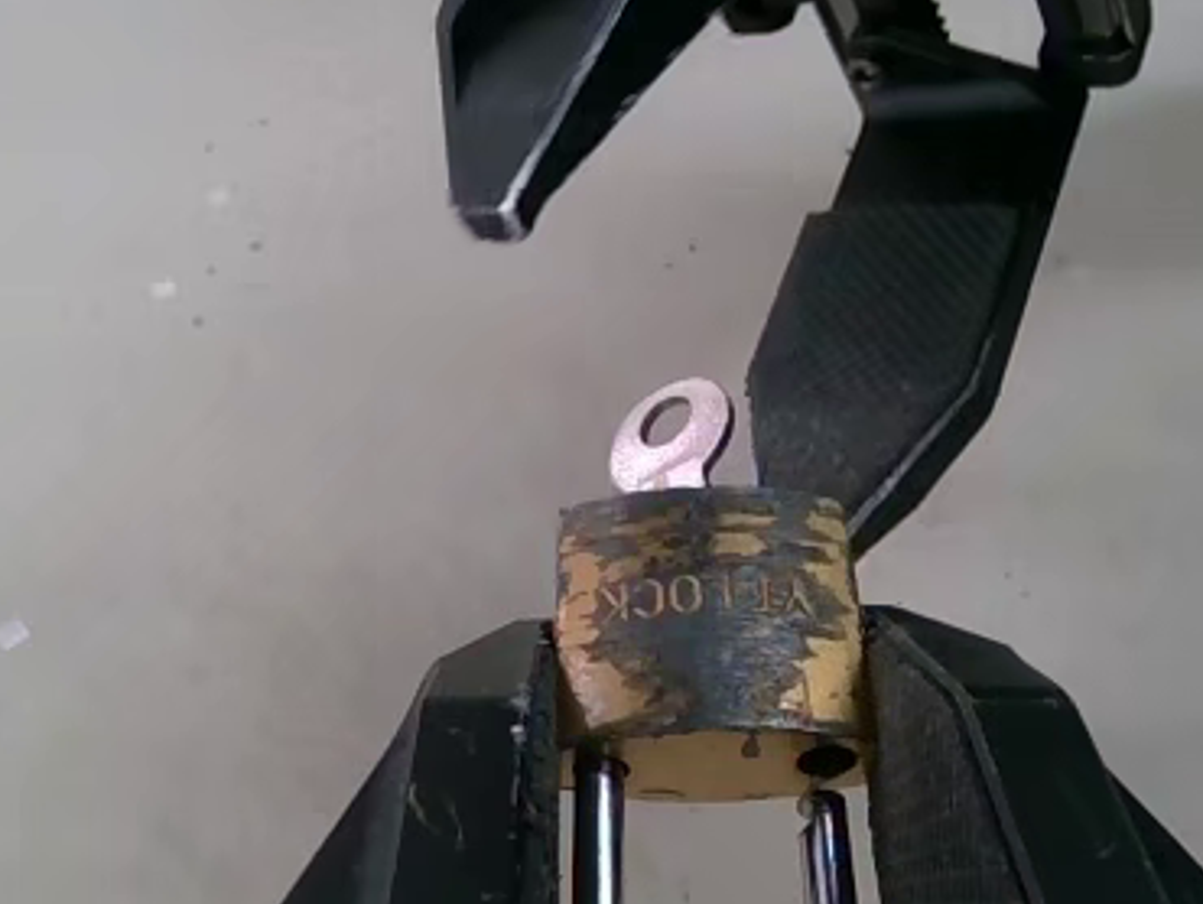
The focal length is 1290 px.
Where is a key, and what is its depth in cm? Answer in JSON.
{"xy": [668, 443], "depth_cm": 11.3}
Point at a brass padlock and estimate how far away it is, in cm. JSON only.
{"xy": [707, 655], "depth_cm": 9.4}
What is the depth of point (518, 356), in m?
0.25
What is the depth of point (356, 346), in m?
0.25
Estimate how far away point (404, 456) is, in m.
0.23
